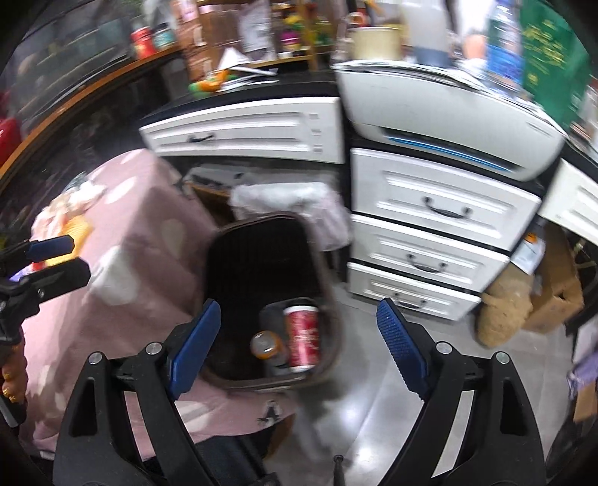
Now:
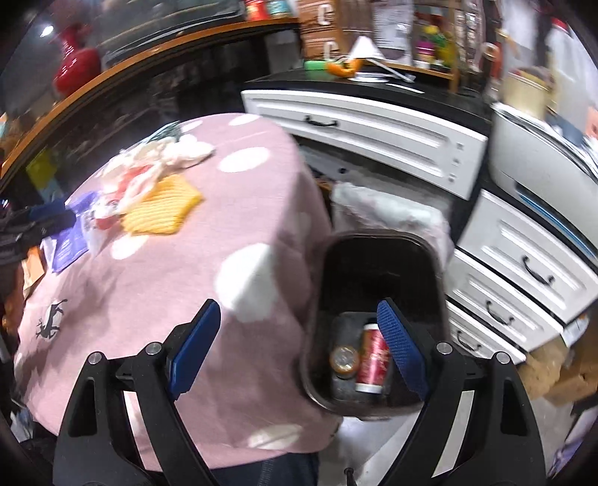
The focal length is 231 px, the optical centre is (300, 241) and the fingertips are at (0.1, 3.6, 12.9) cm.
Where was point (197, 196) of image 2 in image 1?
[88, 227]
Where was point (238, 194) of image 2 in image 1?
[112, 217]
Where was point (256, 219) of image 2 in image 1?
[116, 231]
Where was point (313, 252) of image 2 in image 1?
[197, 252]
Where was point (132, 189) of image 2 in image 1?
[48, 234]
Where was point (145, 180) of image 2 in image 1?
[55, 225]
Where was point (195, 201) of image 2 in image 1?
[88, 231]
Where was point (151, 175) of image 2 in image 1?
[57, 221]
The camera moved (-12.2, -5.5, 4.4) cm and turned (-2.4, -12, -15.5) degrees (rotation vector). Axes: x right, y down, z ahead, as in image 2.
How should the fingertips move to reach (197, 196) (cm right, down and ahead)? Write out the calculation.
Same point in image 1: (88, 227)
Lens distortion: too large to triangulate
Depth by eye ≈ 23.8 cm
Right of the camera ≈ -11.6 cm
Down from the camera ≈ -5.1 cm
Offset = (right, down, depth) - fingertips = (-11.6, -5.1, 23.8) - (0.1, 3.6, 12.9) = (-11.7, -8.7, 10.9) cm
Would closing now pinch that exact spot? no
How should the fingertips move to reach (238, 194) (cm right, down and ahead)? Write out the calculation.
Same point in image 1: (112, 217)
Lens distortion: too large to triangulate
Depth by eye ≈ 24.3 cm
Right of the camera ≈ -6.8 cm
Down from the camera ≈ -5.2 cm
Offset = (right, down, depth) - fingertips = (-6.8, -5.2, 24.3) - (0.1, 3.6, 12.9) = (-6.9, -8.8, 11.4) cm
Would closing now pinch that exact spot? no
